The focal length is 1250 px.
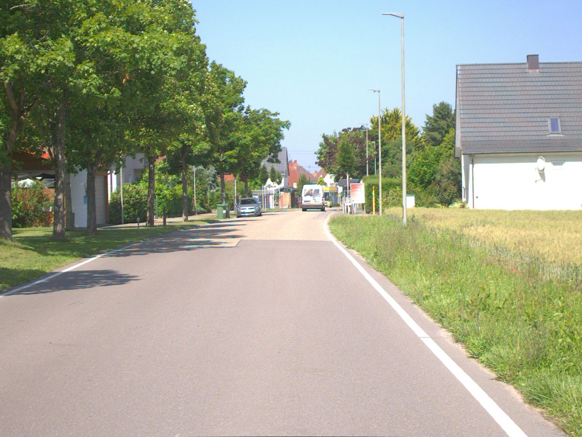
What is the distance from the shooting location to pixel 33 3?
3009 cm

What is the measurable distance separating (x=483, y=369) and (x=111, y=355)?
3484 mm

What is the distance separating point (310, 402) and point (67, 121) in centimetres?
3265

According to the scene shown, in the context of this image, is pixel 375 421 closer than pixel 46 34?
Yes

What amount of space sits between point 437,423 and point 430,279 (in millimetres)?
10923

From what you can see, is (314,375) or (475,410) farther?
(314,375)

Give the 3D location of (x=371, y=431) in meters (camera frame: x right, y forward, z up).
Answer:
(0.52, 7.98, -1.35)

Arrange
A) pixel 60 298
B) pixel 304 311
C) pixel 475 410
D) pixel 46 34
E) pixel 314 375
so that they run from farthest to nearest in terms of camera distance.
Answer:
pixel 46 34 > pixel 60 298 > pixel 304 311 > pixel 314 375 > pixel 475 410

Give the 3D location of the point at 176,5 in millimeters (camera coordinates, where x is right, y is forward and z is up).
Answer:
(-3806, 41300, 7008)

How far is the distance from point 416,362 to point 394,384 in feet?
4.34

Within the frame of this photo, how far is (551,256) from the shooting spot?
68.8 feet

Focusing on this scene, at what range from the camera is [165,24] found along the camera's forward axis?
33.7m

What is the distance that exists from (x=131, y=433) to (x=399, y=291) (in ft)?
37.8

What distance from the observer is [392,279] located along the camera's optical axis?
71.9ft

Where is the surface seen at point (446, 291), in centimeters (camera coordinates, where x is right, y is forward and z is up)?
(211, 1696, -99)

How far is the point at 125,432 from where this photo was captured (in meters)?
8.06

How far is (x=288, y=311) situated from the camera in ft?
51.9

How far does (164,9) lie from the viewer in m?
38.1

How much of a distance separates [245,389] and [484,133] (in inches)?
2790

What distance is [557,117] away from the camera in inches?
3121

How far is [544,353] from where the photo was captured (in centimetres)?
984

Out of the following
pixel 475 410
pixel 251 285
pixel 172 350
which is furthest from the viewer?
pixel 251 285

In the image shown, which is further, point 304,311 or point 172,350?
point 304,311
